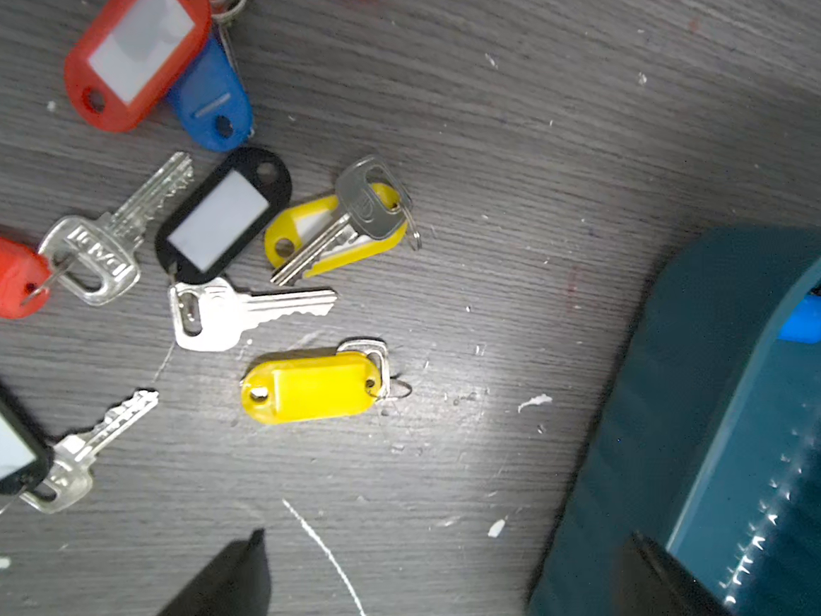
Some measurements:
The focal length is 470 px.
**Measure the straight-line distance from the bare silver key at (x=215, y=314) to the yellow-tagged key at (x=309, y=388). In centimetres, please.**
Looks like 4.0 centimetres.

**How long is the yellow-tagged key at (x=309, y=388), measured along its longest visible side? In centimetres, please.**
Around 5.4 centimetres, longest side.

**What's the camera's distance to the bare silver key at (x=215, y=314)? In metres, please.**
It's 0.158 metres away.

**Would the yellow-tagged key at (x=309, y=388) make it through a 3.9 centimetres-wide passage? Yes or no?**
Yes.

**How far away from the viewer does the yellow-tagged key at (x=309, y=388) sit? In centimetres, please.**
Roughly 16.9 centimetres.

